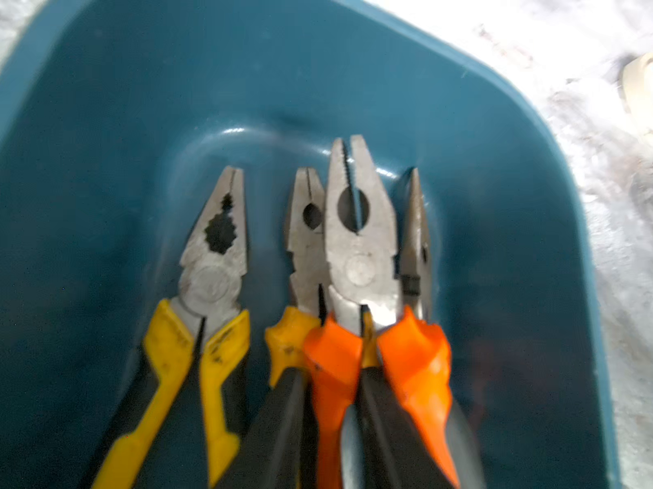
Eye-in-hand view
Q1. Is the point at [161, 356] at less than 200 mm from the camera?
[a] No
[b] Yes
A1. b

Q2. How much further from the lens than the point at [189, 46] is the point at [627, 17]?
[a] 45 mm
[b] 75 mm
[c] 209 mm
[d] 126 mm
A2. c

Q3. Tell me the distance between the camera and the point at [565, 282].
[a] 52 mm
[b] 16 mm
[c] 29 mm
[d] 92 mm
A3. d

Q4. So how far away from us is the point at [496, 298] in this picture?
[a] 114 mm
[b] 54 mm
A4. a

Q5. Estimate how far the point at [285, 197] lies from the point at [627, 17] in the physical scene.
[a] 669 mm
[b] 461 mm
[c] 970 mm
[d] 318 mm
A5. b

